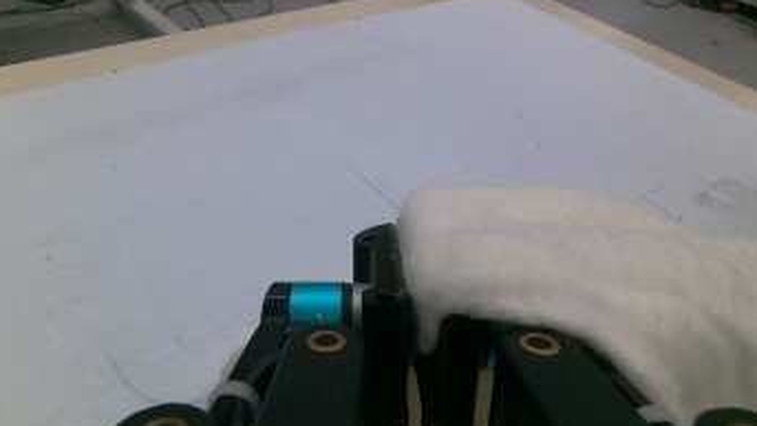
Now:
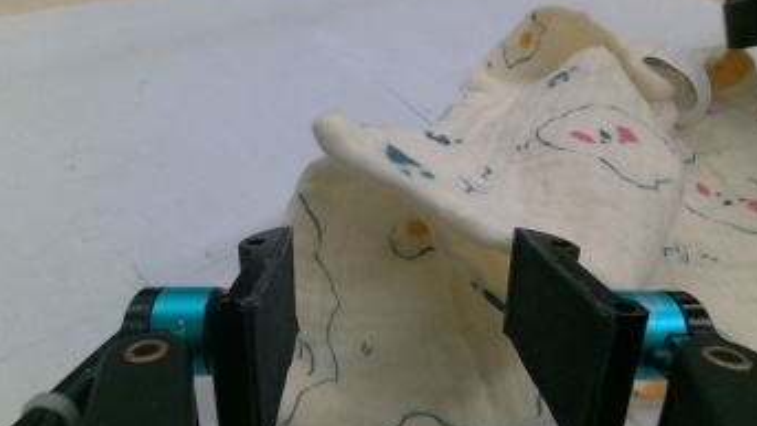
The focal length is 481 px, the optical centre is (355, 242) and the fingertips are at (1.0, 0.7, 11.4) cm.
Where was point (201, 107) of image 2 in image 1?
[172, 190]
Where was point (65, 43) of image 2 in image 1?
[38, 126]
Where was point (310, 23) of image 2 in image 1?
[275, 99]
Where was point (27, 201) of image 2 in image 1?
[5, 294]
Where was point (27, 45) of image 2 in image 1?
[2, 130]
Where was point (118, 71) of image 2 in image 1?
[90, 155]
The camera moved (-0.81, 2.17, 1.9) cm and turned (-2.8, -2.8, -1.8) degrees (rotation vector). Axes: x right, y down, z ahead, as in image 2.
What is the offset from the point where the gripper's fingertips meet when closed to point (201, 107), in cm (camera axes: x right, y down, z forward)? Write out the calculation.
Same point in image 1: (172, 190)
Lens distortion: small
Without the rotation = (172, 190) rotated by (2.8, 2.8, 1.8) degrees = (199, 162)
Shift in y = 162 − 107 = 55 px
Pixels from centre = 162 − 242 = -80 px
Depth = (focal length × move down − pixels from centre × move ahead) ÷ shift = (481 × 2.17 − (-80) × 1.9) ÷ 55 = (1043.77 − (-152)) ÷ 55 = 1195.77 ÷ 55 = 21.7 cm
Right of the camera = (x − centre x) × depth ÷ focal length = (201 − 355) × 21.7 ÷ 481 = -6.9 cm
Down from the camera = (y − centre y) × depth ÷ focal length = (107 − 242) × 21.7 ÷ 481 = -6.1 cm
Offset = (right, down, depth) − fingertips = (-6.9, -6.1, 21.7) − (1.0, 0.7, 11.4) = (-7.9, -6.8, 10.3) cm
Between the fingers? no
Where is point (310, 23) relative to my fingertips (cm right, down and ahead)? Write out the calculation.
Same point in image 1: (275, 99)
Lens distortion: small
Without the rotation = (275, 99) rotated by (2.8, 2.8, 1.8) degrees = (303, 72)
Shift in y = 72 − 23 = 49 px
Pixels from centre = 72 − 242 = -170 px
Depth = (focal length × move down − pixels from centre × move ahead) ÷ shift = (481 × 2.17 − (-170) × 1.9) ÷ 49 = (1043.77 − (-323)) ÷ 49 = 1366.77 ÷ 49 = 27.9 cm
Right of the camera ≈ -2.7 cm
Down from the camera ≈ -12.8 cm
Offset = (right, down, depth) − fingertips = (-2.7, -12.8, 27.9) − (1.0, 0.7, 11.4) = (-3.7, -13.5, 16.5) cm
Between the fingers? no
